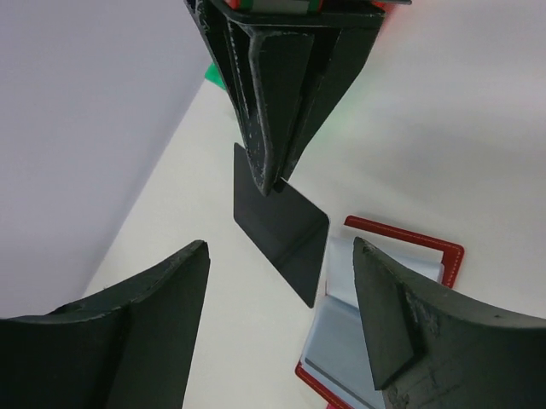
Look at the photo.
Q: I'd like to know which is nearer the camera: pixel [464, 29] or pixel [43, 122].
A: Pixel [464, 29]
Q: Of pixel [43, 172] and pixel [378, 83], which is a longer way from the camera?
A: Pixel [43, 172]
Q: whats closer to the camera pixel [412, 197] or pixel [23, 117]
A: Pixel [412, 197]
